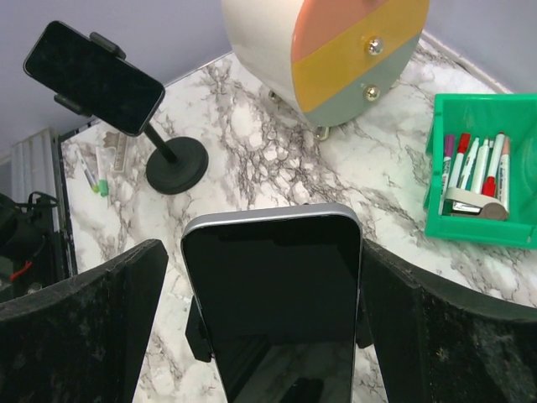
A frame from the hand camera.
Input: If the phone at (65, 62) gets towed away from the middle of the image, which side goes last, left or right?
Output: right
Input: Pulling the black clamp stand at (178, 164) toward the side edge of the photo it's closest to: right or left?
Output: left
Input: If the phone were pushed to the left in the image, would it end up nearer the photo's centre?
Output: no
